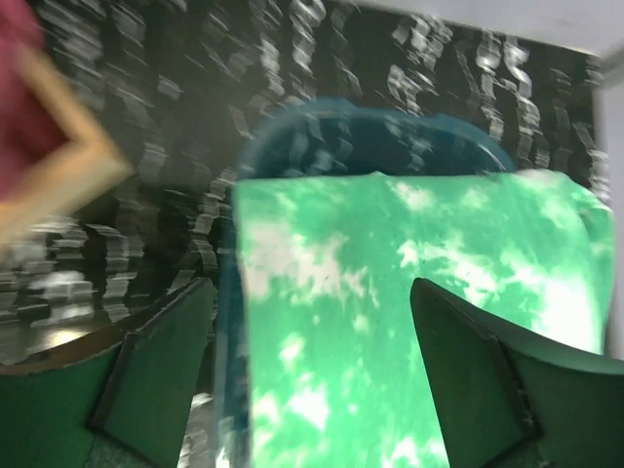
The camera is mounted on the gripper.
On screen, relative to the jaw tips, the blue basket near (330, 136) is higher.
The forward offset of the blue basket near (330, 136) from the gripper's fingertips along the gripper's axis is 0.249 m.
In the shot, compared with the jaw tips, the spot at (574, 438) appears lower.
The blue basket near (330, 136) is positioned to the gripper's right.
